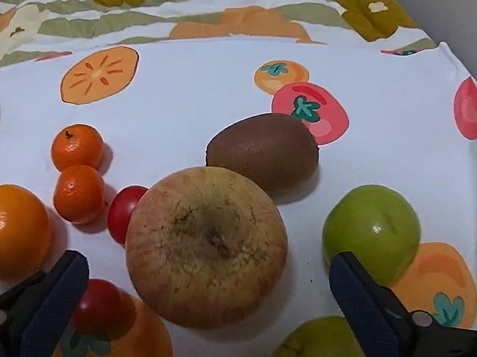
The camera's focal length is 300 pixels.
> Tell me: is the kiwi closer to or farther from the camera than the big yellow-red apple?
Farther.
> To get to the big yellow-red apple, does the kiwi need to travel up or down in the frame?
Down.
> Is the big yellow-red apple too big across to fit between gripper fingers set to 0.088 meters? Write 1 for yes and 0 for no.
0
